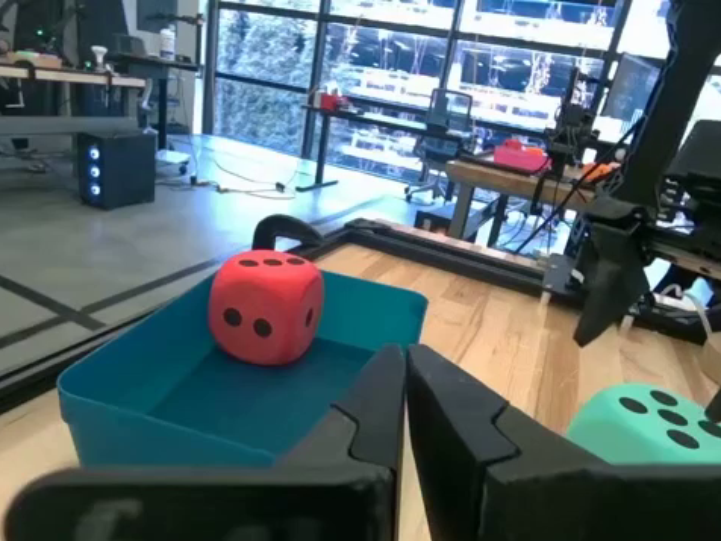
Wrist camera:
1. In the camera's view, which direction should the gripper travel to get farther from the red die at column 267, row 282, left or right?
right
2. From the camera's view, would pushing the turquoise die at column 638, row 425 on its right side make it slide toward the red die at column 267, row 282?
yes
3. Reading the photo as a north-up map, which of the red die at column 267, row 282 or the turquoise die at column 638, row 425 would you reach first when walking in from its southern edge?
the turquoise die
